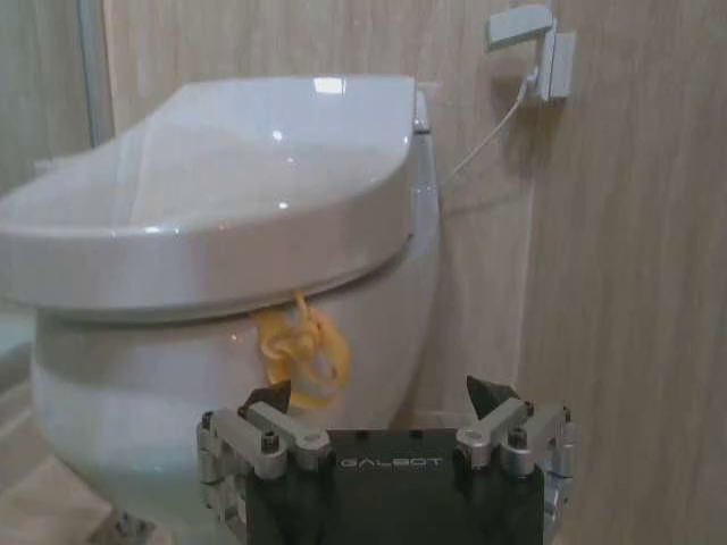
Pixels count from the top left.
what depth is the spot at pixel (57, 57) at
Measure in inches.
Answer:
Approximately 30.4 inches
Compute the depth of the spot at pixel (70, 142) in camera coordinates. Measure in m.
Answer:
Approximately 0.809 metres
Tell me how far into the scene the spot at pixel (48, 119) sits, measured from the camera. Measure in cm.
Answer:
Approximately 78.2 centimetres
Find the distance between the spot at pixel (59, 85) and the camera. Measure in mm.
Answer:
Approximately 779 millimetres
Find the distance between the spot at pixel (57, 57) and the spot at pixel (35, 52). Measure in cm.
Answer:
Approximately 3.3 centimetres
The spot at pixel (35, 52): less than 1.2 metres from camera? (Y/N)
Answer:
Y
